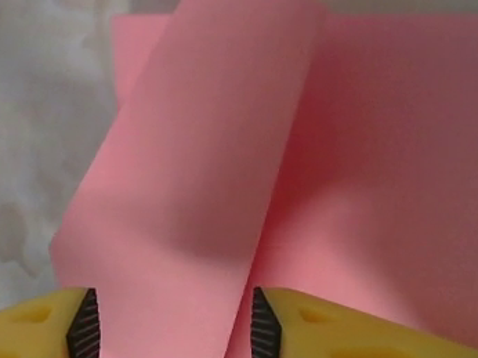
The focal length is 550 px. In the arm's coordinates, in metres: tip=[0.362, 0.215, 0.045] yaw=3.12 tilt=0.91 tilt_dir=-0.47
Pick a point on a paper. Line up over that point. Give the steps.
Paper: pixel (404, 174)
Spot straight below the gripper: (291, 266)
Error right in the picture ≈ 0.023 m
Error up in the picture ≈ 0.024 m
Picture right, in the arm's axes = (cos(yaw), sin(yaw)) = (cos(3.12), sin(3.12)) = (-1.000, 0.022)
Picture up, in the arm's axes = (-sin(yaw), cos(yaw)) = (-0.022, -1.000)
Move = error right × picture right + error up × picture up = 0.023 × (-1.000, 0.022) + 0.024 × (-0.022, -1.000) = (-0.024, -0.023) m
New position = tip + move = (0.362, 0.215) + (-0.024, -0.023) = (0.338, 0.192) m
Distance to move = √((-0.024)² + (-0.023)²) = 0.033 m
Lined up to begin with (within 0.02 m)? 0.033 ≥ 0.02, so no
